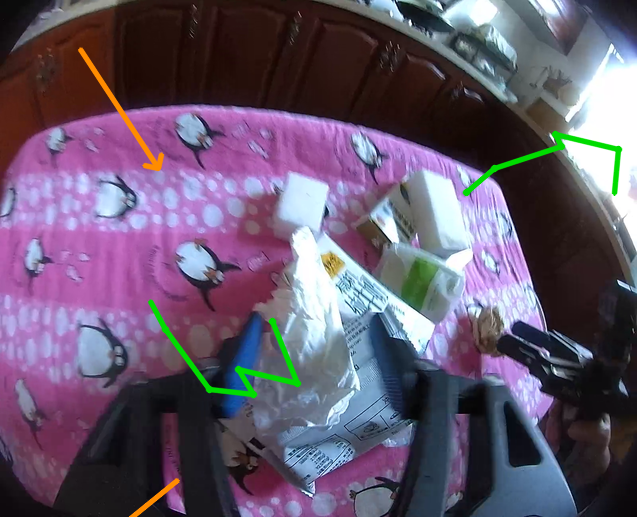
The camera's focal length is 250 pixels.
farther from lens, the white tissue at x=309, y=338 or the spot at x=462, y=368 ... spot at x=462, y=368
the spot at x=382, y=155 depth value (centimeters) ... 27.3
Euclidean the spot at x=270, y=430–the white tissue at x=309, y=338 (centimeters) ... 5.5
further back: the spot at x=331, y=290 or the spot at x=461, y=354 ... spot at x=461, y=354
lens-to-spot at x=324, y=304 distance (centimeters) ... 12.2
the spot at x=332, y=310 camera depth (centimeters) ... 12.2
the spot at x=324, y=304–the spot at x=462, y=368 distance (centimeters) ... 19.4
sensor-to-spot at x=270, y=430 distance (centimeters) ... 10.2
